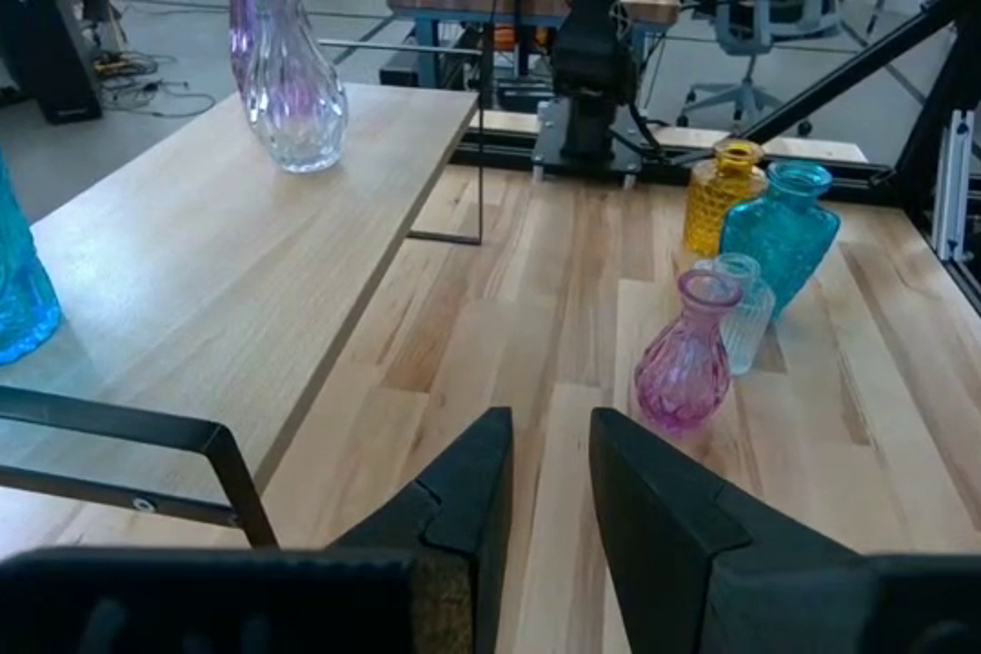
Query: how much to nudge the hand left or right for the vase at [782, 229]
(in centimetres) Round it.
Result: Right 20 cm
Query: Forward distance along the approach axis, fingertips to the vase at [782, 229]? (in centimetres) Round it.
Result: About 35 cm
